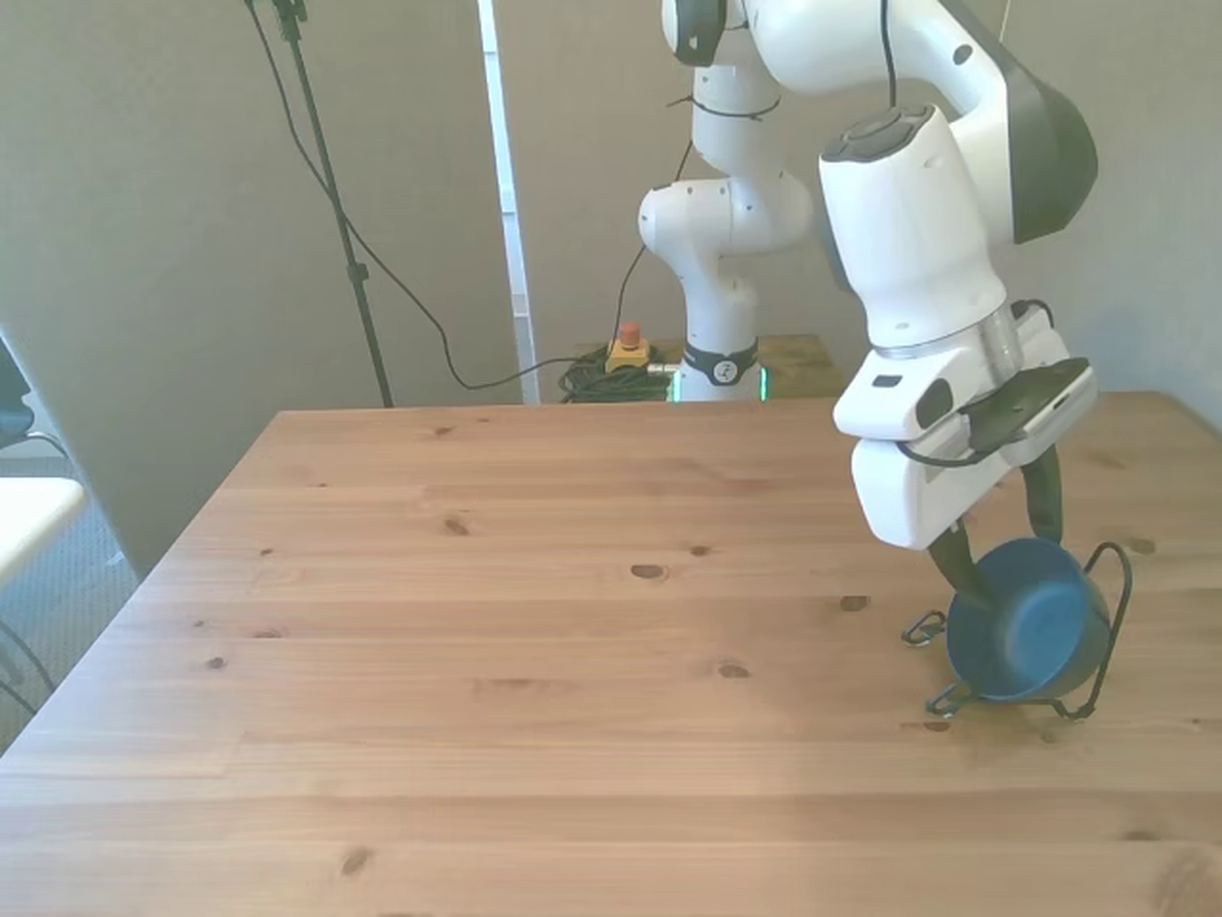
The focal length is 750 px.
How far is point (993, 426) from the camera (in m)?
0.51
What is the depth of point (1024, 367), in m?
0.52
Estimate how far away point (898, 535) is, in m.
0.49
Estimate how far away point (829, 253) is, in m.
0.53
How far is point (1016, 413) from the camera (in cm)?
52.3
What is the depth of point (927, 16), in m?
0.57
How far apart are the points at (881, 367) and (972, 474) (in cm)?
9.7
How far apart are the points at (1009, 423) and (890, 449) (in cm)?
11.0
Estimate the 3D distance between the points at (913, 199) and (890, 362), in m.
0.10
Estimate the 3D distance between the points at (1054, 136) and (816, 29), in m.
0.23
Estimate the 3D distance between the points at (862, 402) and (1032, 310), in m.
0.16
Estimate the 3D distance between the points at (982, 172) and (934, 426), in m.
0.17
